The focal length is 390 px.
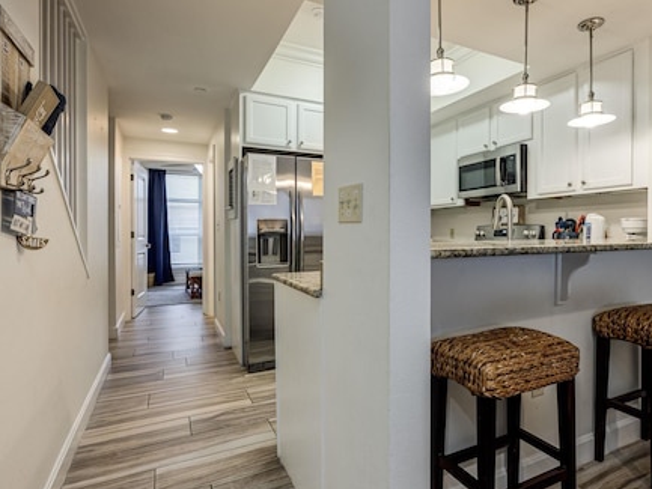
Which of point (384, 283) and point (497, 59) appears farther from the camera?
point (497, 59)

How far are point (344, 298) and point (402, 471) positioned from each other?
1.74 feet

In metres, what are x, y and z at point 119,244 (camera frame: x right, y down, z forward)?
(-2.35, -0.01, 4.76)

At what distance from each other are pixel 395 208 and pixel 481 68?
2.94m

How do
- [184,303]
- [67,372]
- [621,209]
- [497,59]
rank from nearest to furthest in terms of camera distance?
[67,372], [621,209], [497,59], [184,303]

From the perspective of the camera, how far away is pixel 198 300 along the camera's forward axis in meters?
7.10

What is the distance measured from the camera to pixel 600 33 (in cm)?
216

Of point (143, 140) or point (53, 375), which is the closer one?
point (53, 375)

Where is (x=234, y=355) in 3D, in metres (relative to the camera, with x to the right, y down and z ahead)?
(-0.85, 1.06, 3.86)

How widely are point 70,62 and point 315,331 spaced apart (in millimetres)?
2198

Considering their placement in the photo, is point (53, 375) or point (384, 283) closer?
point (384, 283)

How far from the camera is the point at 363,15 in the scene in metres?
1.15

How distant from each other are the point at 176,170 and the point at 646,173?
28.4ft

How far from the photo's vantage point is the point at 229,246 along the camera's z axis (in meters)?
4.10

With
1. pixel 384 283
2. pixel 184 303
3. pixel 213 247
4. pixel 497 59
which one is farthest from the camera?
pixel 184 303

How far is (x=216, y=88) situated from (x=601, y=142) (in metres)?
3.07

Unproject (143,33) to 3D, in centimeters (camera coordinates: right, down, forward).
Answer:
(-117, -137, 263)

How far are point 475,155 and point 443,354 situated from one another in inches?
108

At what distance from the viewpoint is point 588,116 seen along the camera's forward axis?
2.03 m

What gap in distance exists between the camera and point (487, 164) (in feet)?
11.0

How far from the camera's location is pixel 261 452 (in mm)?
2177

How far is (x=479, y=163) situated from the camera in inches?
136

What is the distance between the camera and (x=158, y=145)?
5499mm
